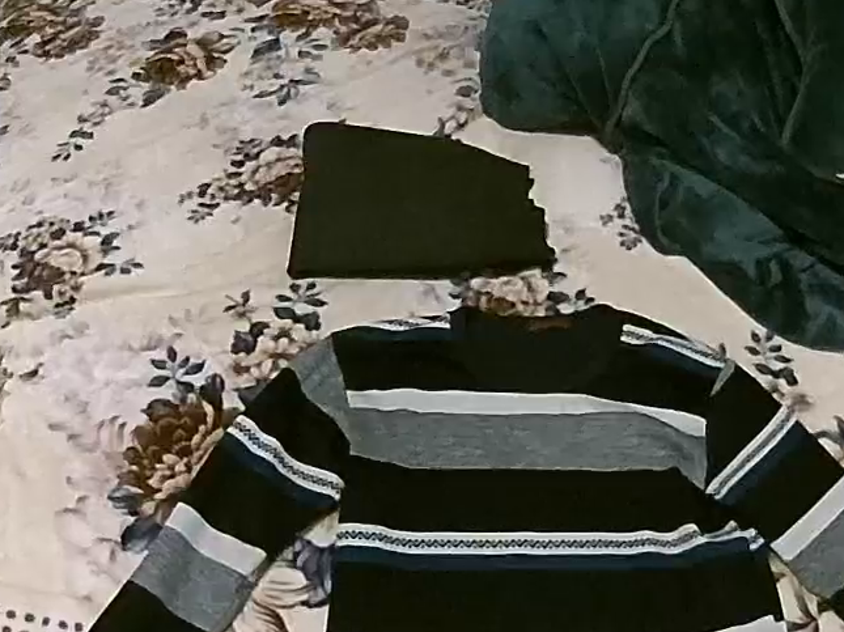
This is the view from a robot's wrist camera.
> Toward the dark patterned garment at (567, 501): must the black garment at (393, 206) shift left or right in the frame?
Right
> Hey, can you tell me if the black garment at (393, 206) is narrower than 0.4 metres? Answer yes or no.
Yes
> The dark patterned garment at (567, 501) won't move. To reach it, does the black garment at (393, 206) go up or down in the image?
Down
